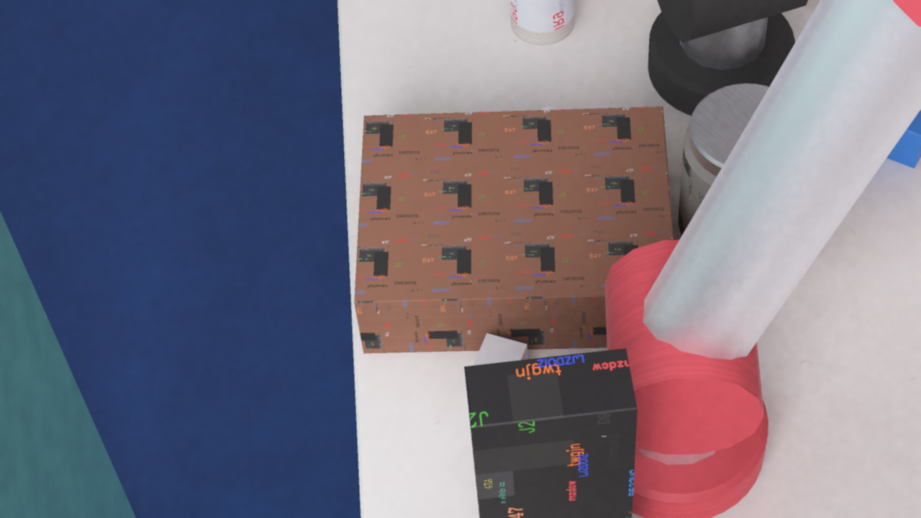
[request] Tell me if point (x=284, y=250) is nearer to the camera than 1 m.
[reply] no
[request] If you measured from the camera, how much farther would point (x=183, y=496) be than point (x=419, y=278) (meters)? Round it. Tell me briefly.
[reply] Around 1.1 m, I think.
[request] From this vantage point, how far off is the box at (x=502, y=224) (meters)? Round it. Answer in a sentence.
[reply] It's roughly 1.2 m from the lens.
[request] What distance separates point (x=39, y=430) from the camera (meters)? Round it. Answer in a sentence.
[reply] Point (x=39, y=430) sits about 1.7 m away.
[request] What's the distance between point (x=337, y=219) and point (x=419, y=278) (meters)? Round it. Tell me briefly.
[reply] 1.3 m or so.
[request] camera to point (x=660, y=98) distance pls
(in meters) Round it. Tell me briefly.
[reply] 1.3 m or so.
